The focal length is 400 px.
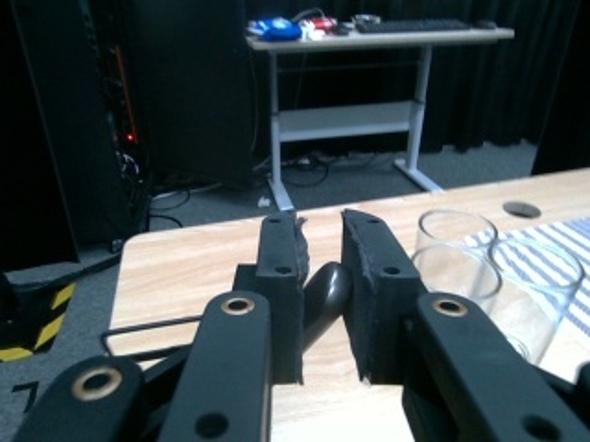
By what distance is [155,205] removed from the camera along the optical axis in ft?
6.22

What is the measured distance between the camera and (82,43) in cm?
118.3

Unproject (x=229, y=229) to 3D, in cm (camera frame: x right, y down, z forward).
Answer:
(-9.0, 1.1, 54.5)

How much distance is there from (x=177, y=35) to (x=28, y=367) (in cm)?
128.8

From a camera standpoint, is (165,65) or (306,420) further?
(165,65)

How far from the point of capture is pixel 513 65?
2313mm

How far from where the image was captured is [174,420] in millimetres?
47

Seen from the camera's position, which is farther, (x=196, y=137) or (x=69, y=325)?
(x=196, y=137)

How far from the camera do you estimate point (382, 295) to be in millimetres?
78

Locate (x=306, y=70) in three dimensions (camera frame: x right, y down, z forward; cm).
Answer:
(5.6, -72.8, 194.3)

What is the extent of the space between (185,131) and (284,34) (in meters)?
0.70

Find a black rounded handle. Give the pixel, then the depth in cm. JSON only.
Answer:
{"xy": [327, 293], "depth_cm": 9.3}

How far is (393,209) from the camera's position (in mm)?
587

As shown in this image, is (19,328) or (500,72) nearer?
(19,328)

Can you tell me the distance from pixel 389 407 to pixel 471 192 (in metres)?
0.42

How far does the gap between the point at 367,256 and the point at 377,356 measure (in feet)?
0.07

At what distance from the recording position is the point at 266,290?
0.08 metres

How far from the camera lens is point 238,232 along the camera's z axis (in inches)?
21.10
